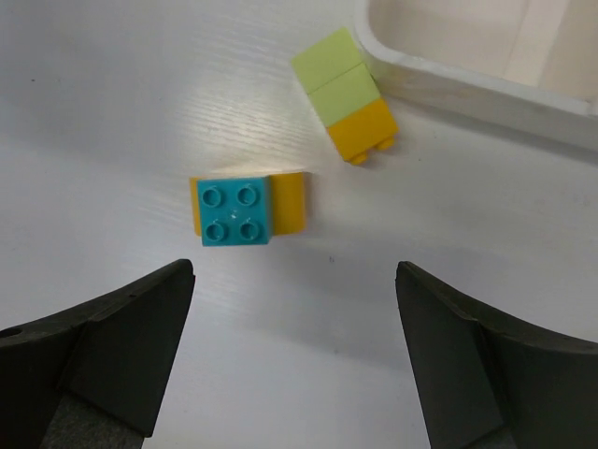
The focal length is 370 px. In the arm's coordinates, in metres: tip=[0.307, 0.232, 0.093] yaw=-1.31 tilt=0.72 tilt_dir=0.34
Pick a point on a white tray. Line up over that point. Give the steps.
White tray: pixel (448, 70)
Spot straight below the gripper: (308, 233)
Offset right in the image ≈ 0.054 m
Offset up in the image ≈ 0.073 m
Image right, in the arm's axes = (cos(yaw), sin(yaw)) = (cos(-1.31), sin(-1.31)) = (0.258, -0.966)
Image up, in the arm's axes = (-sin(yaw), cos(yaw)) = (0.966, 0.258)
Move = offset right × image right + offset up × image up = 0.054 × (0.258, -0.966) + 0.073 × (0.966, 0.258) = (0.084, -0.033) m
Target = tip + move = (0.307, 0.232) + (0.084, -0.033) = (0.391, 0.199) m
Distance to move = √(0.084² + (-0.033)²) = 0.090 m
Lined up before moving (within 0.02 m)? 0.090 ≥ 0.02, so no
